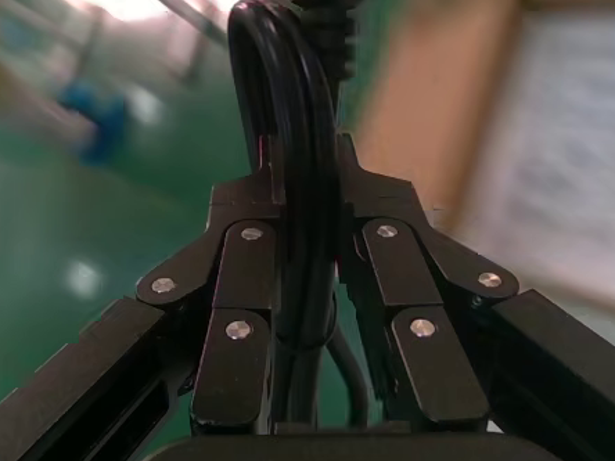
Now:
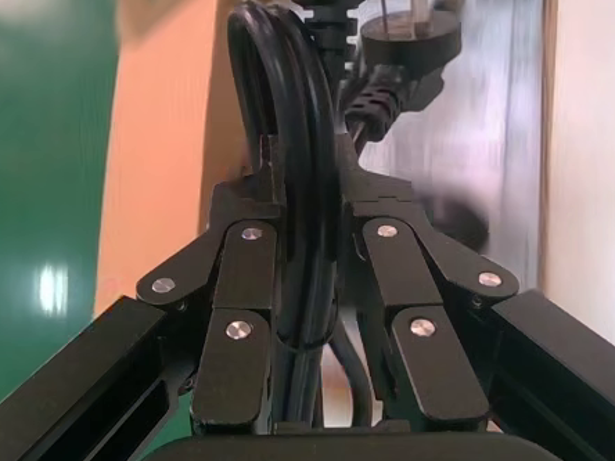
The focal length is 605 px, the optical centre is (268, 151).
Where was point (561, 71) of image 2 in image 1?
out of view
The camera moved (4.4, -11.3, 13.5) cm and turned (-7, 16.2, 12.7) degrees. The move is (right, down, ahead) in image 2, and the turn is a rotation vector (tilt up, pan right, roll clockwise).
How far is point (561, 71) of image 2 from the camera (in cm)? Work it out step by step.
Match in image 1: out of view, so can't triangulate
Estimated depth ~ 32.5 cm
